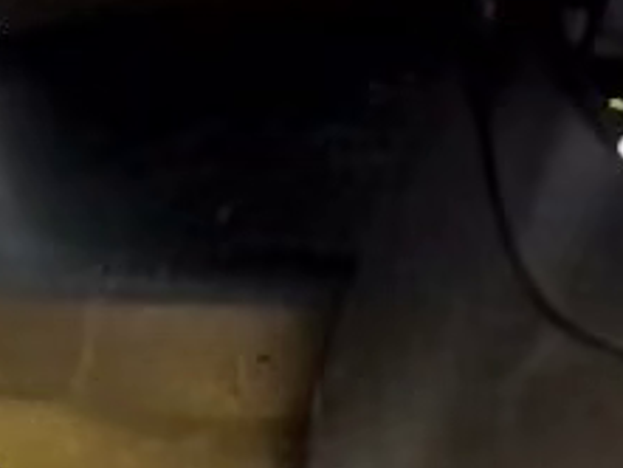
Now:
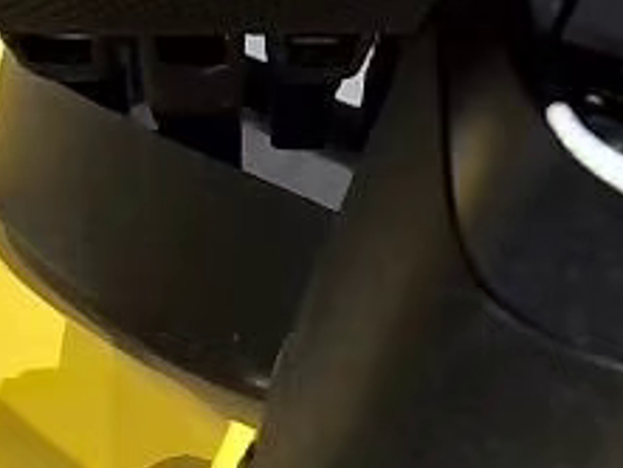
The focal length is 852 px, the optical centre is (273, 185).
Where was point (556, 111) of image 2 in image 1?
moved
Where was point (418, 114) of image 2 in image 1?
on the gripper
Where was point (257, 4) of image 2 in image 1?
on the gripper
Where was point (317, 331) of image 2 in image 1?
on the gripper
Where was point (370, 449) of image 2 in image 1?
on the gripper
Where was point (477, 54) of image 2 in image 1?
on the gripper
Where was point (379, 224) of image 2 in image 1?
on the gripper
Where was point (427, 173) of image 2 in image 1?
on the gripper
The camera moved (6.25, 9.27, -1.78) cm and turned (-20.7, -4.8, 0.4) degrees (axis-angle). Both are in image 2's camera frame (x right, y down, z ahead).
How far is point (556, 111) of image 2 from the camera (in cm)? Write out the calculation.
In image 1: it moved, so can't triangulate
Depth: about 5.6 cm
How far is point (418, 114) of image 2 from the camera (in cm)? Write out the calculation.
In image 1: it moves with the camera, so can't triangulate
Depth: about 6.5 cm
